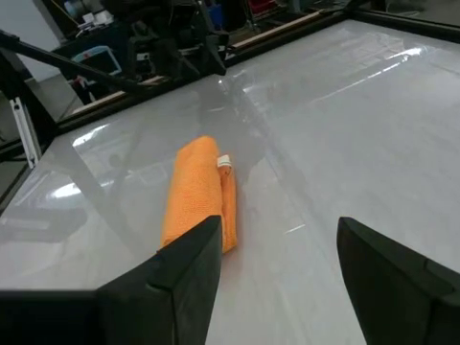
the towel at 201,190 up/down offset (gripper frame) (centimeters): down by 6.2
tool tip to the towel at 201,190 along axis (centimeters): 17.3
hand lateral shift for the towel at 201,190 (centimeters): left by 5.9
